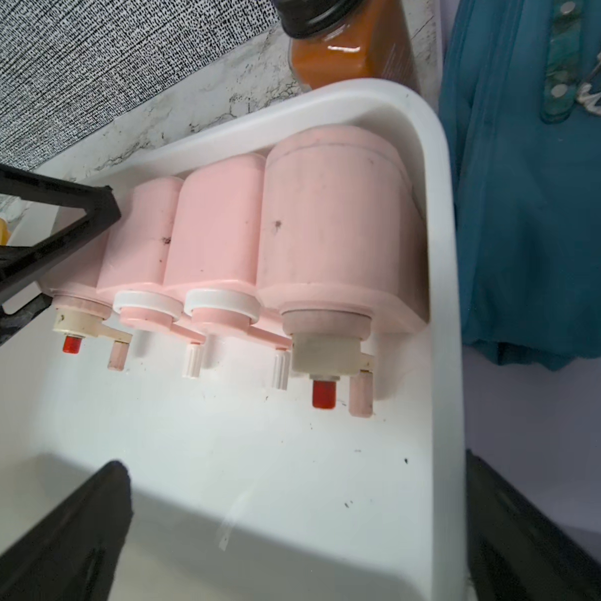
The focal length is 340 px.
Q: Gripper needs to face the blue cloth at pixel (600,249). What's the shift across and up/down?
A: Jog 10.9 centimetres right and 4.7 centimetres up.
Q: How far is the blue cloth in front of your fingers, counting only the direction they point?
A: About 5.1 centimetres along the axis.
